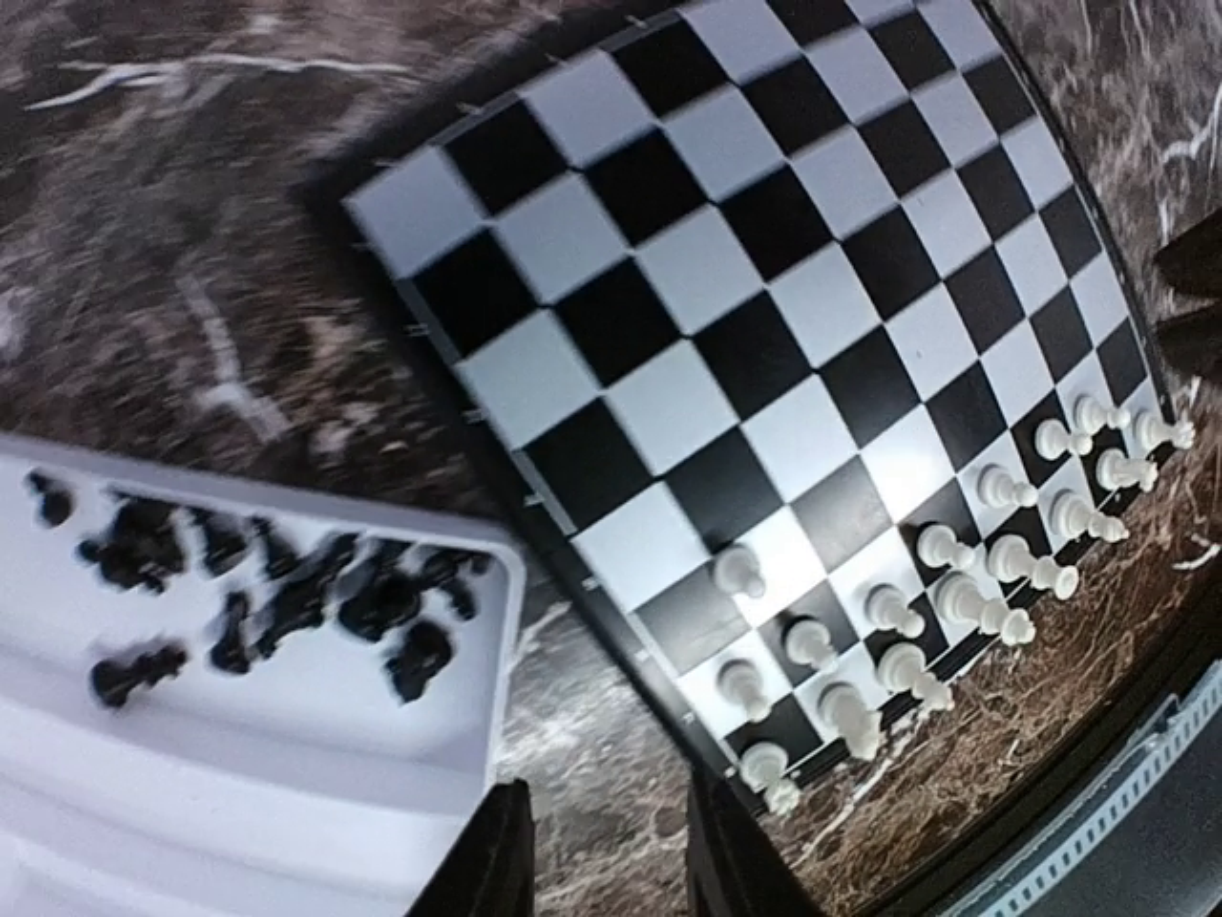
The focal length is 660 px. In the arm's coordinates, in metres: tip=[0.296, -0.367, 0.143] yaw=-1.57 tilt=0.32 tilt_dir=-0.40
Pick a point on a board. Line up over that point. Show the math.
Board: at (757, 272)
Where the gripper would land: (560, 585)
Gap right in the picture ~ 0.065 m
Gap up in the picture ~ 0.100 m
Picture right, in the arm's axes = (cos(yaw), sin(yaw)) = (cos(-1.57), sin(-1.57)) = (0.001, -1.000)
Picture up, in the arm's axes = (-sin(yaw), cos(yaw)) = (1.000, 0.001)
Move = gap right * picture right + gap up * picture up = 0.065 * (0.001, -1.000) + 0.100 * (1.000, 0.001) = (0.100, -0.065) m
Goal = tip + move = (0.296, -0.367) + (0.100, -0.065) = (0.396, -0.432) m
Length of the move = sqrt(0.100**2 + (-0.065)**2) = 0.119 m
Lined up already (within 0.02 m)? 0.119 >= 0.02, so no
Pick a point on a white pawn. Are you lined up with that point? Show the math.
White pawn: at (1012, 562)
Where the gripper would land: (560, 585)
Gap right in the picture ~ 0.172 m
Gap up in the picture ~ -0.003 m
Picture right, in the arm's axes = (cos(yaw), sin(yaw)) = (cos(-1.57), sin(-1.57)) = (0.001, -1.000)
Picture up, in the arm's axes = (-sin(yaw), cos(yaw)) = (1.000, 0.001)
Move = gap right * picture right + gap up * picture up = 0.172 * (0.001, -1.000) + (-0.003) * (1.000, 0.001) = (-0.003, -0.172) m
Goal = tip + move = (0.296, -0.367) + (-0.003, -0.172) = (0.293, -0.539) m
Length of the move = sqrt((-0.003)**2 + (-0.172)**2) = 0.172 m
Lined up (within 0.02 m)? 0.172 >= 0.02, so no
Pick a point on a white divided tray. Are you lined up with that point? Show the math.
White divided tray: at (281, 788)
Where the gripper would land: (560, 585)
Gap right in the picture ~ -0.115 m
Gap up in the picture ~ -0.089 m
Picture right, in the arm's axes = (cos(yaw), sin(yaw)) = (cos(-1.57), sin(-1.57)) = (0.001, -1.000)
Picture up, in the arm's axes = (-sin(yaw), cos(yaw)) = (1.000, 0.001)
Move = gap right * picture right + gap up * picture up = -0.115 * (0.001, -1.000) + (-0.089) * (1.000, 0.001) = (-0.089, 0.115) m
Goal = tip + move = (0.296, -0.367) + (-0.089, 0.115) = (0.207, -0.252) m
Length of the move = sqrt((-0.089)**2 + 0.115**2) = 0.145 m
Lined up (within 0.02 m)? 0.145 >= 0.02, so no
